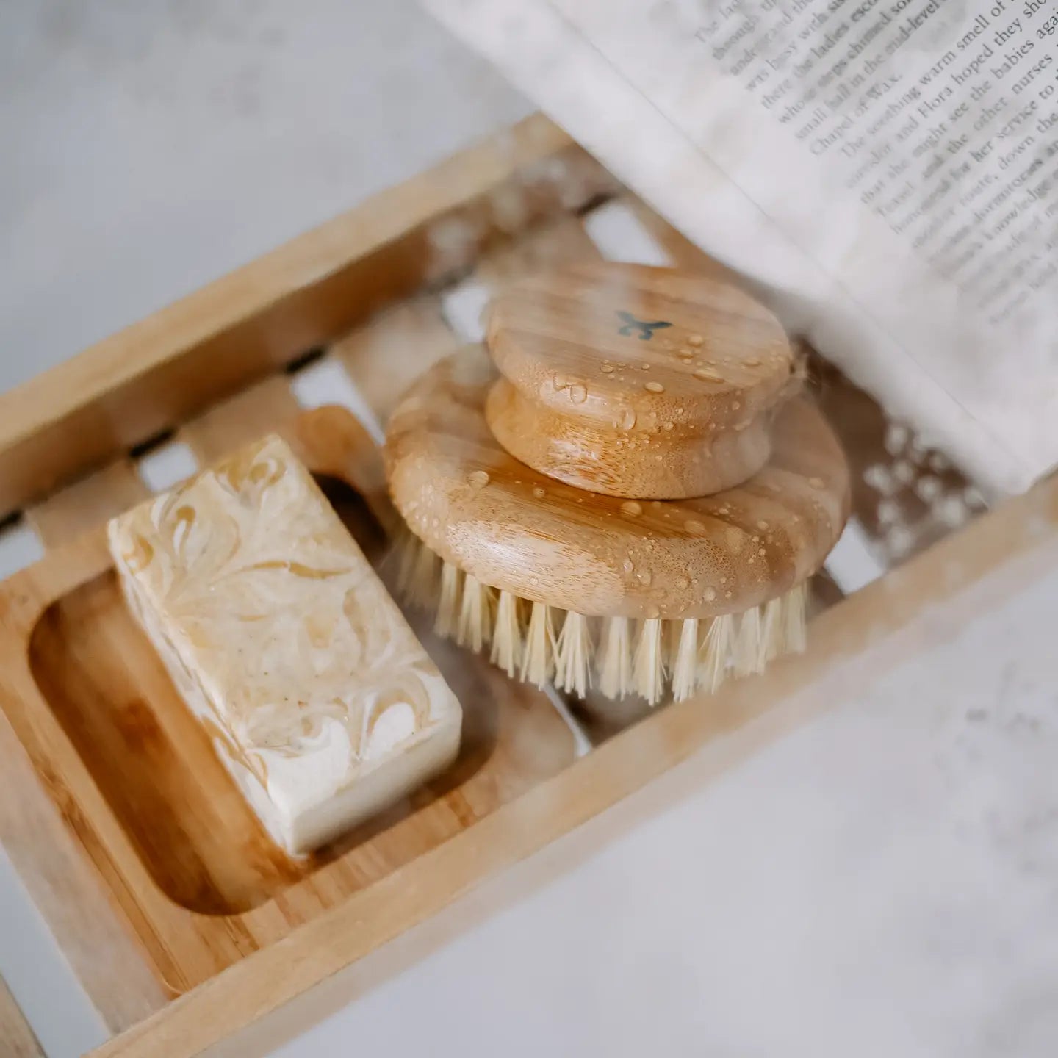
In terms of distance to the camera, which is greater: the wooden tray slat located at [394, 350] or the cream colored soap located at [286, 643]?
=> the wooden tray slat
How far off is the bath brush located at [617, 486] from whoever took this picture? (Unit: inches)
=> 13.2 in
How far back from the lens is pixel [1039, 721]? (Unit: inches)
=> 16.7 in
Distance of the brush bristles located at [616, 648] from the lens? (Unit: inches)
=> 14.3 in
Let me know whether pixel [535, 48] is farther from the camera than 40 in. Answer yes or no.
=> no
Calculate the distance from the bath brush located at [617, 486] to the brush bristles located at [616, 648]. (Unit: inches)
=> 1.8 in
